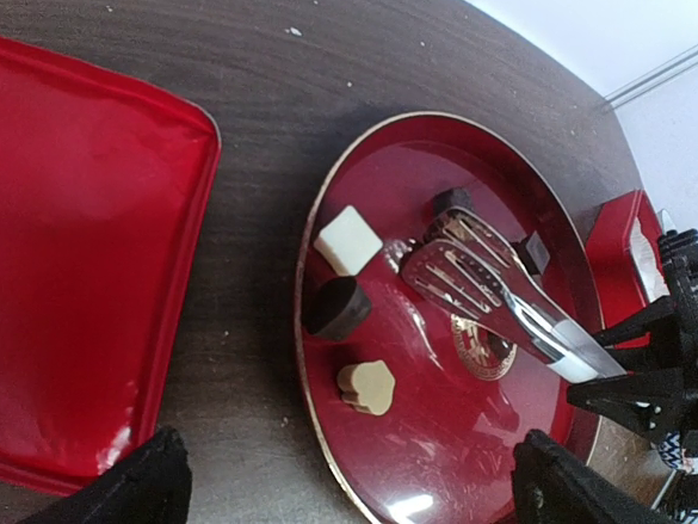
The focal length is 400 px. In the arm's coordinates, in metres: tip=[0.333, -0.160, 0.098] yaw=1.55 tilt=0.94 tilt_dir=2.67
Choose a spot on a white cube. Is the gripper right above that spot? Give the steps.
White cube: pixel (347, 239)
Spot straight below the gripper: (248, 432)
Gap right in the image ≈ 0.037 m
Gap up in the image ≈ 0.094 m
Image right, in the arm's axes = (cos(yaw), sin(yaw)) = (cos(1.55), sin(1.55)) = (0.021, 1.000)
Image up, in the arm's axes = (-sin(yaw), cos(yaw)) = (-1.000, 0.021)
Move = gap right · image right + gap up · image up = 0.037 · (0.021, 1.000) + 0.094 · (-1.000, 0.021) = (-0.093, 0.039) m
Target = tip + move = (0.333, -0.160) + (-0.093, 0.039) = (0.240, -0.121) m
Distance to move = √((-0.093)² + 0.039²) = 0.101 m
Lined up (within 0.02 m)? 0.101 ≥ 0.02, so no
